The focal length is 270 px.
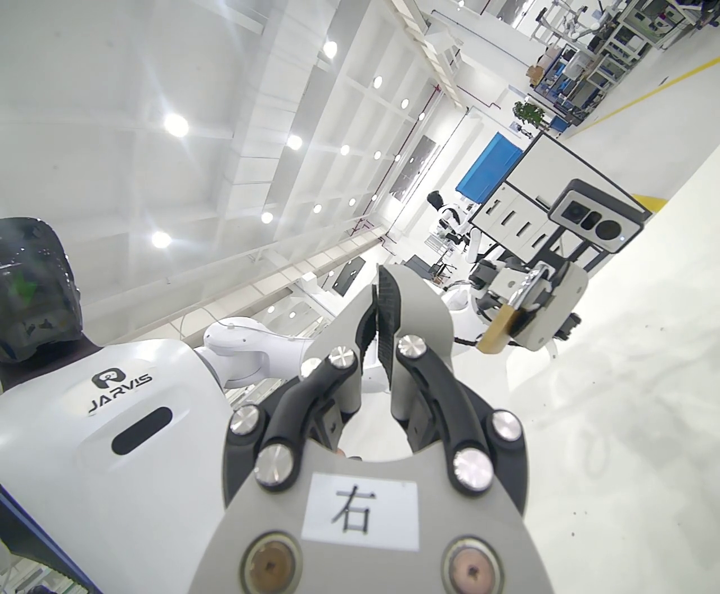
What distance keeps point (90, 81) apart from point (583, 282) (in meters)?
3.33

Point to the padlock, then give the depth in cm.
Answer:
(498, 333), 16.2 cm

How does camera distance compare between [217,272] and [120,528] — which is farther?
[217,272]

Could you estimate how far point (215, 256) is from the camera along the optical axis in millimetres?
3957

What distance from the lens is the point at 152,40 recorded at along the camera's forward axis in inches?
79.49

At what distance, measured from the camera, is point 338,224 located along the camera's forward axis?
6032 millimetres

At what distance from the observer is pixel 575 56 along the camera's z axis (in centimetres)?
386.8

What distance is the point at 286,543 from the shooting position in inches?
1.87

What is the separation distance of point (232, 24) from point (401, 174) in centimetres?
433.1

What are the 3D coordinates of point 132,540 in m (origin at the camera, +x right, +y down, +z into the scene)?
(-0.249, 0.272, 0.254)

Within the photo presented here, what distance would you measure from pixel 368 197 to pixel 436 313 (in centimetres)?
656.7

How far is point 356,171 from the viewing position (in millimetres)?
5403

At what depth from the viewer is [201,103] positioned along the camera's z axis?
264.3 cm

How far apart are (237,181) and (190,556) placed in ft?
12.49

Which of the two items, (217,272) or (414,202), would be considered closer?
(217,272)

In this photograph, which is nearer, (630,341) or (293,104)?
(630,341)

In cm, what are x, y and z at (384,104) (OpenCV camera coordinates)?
(39.4, -331.3, 480.8)

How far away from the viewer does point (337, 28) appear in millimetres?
3129
